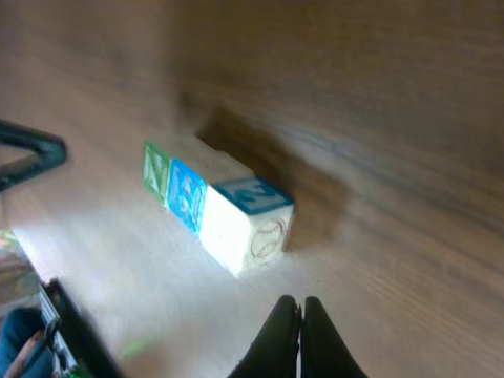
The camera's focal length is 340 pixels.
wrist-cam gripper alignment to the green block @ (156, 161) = 7.6 centimeters to the left, 0.9 centimeters up
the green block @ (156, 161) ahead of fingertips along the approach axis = 9.9 centimeters
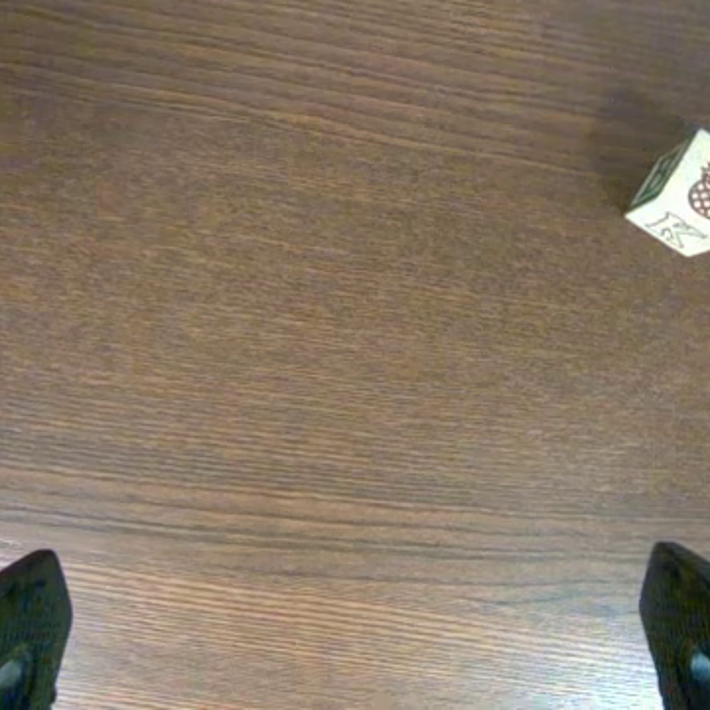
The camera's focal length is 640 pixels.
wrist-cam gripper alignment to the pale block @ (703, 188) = 12.0 centimeters to the right, 2.7 centimeters up
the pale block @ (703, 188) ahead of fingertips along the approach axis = 15.5 centimeters
